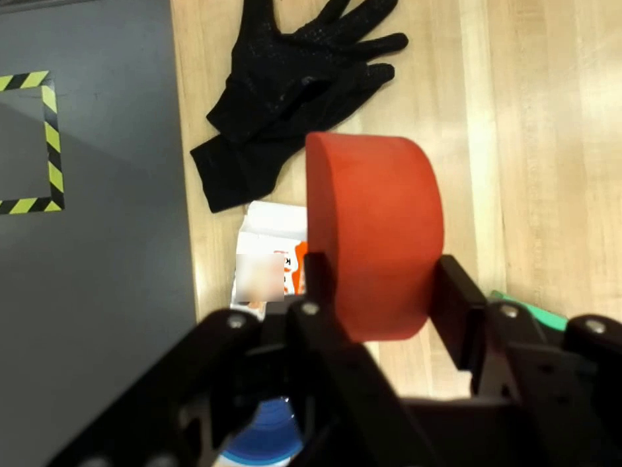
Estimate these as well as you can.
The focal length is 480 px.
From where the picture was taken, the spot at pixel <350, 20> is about 50.8 cm away.
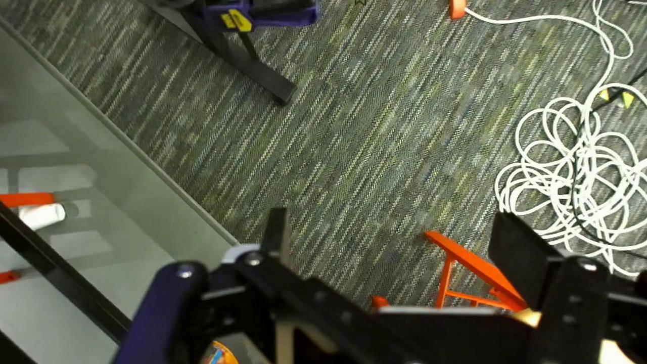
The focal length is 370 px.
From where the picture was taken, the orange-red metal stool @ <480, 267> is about 80.9 cm away.
